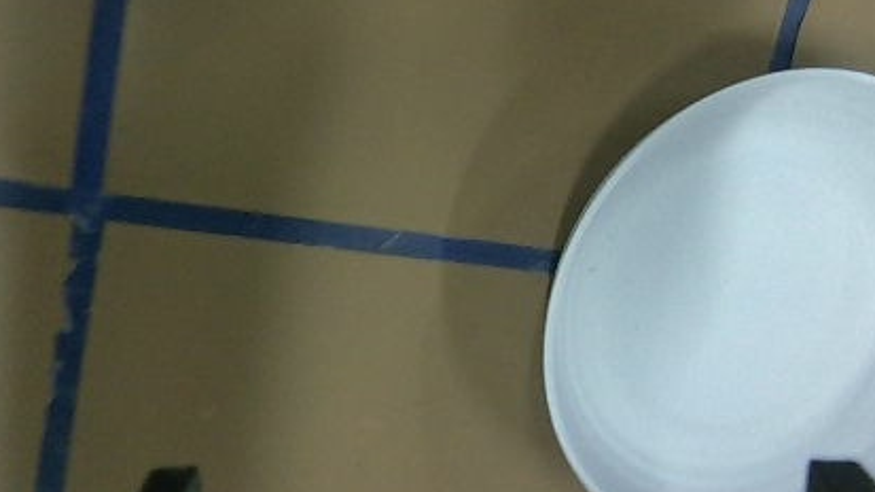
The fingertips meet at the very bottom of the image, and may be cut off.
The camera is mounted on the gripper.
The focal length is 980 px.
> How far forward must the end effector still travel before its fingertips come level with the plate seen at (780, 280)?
24.8cm
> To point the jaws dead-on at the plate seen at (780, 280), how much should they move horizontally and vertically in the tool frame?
right 13.5cm and down 3.3cm
